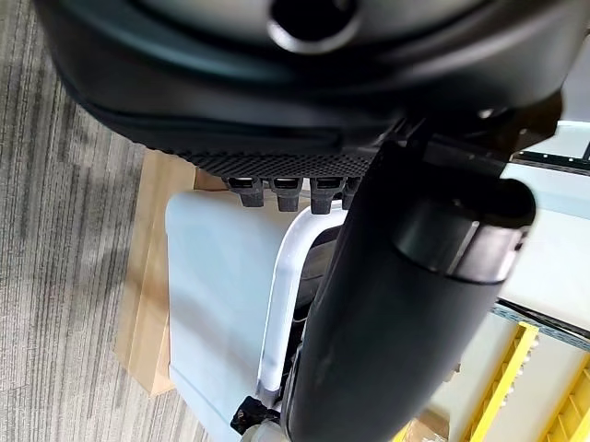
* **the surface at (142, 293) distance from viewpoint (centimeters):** 61
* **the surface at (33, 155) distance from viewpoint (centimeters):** 45
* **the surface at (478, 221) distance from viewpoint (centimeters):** 5
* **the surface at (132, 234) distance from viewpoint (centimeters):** 61
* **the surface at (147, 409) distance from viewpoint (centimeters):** 81
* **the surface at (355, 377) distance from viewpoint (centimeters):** 8
